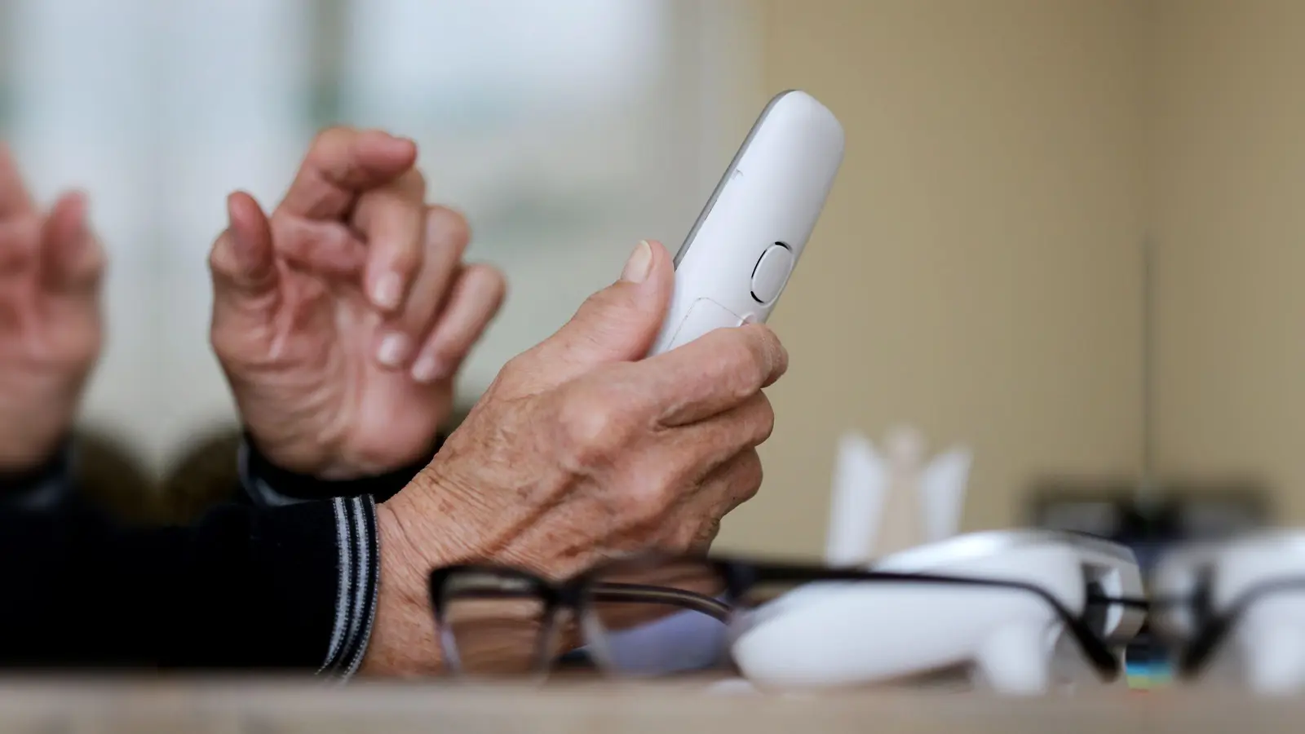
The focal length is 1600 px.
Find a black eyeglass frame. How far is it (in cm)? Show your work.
Position in the image: (741, 586)
Endpoints: (428, 580), (1146, 606)
Apparent size = √((1146 - 428)² + (606 - 580)²) = 718 px
Physical size ≈ 23.6 cm
Distance from the camera = focal length × physical size / apparent size = 1600 × 23.6 / 718 = 52.6 cm
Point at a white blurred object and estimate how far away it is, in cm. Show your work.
Position in the image: (950, 616)
Endpoints: (731, 648), (1139, 593)
Apparent size = √((1139 - 731)² + (648 - 593)²) = 412 px
Physical size ≈ 13.2 cm
Distance from the camera = focal length × physical size / apparent size = 1600 × 13.2 / 412 = 51.3 cm
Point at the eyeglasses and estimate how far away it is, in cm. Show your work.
Position in the image: (665, 612)
Endpoints: (435, 618), (1145, 603)
Apparent size = √((1145 - 435)² + (618 - 603)²) = 710 px
Physical size ≈ 23.9 cm
Distance from the camera = focal length × physical size / apparent size = 1600 × 23.9 / 710 = 53.9 cm
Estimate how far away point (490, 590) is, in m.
0.53
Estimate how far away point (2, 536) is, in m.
0.74
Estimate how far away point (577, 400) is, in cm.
81.6
